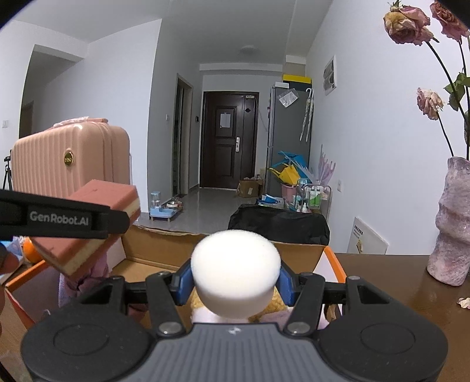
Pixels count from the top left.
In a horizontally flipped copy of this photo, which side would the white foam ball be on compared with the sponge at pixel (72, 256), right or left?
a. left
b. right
a
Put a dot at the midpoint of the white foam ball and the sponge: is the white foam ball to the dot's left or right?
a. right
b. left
a
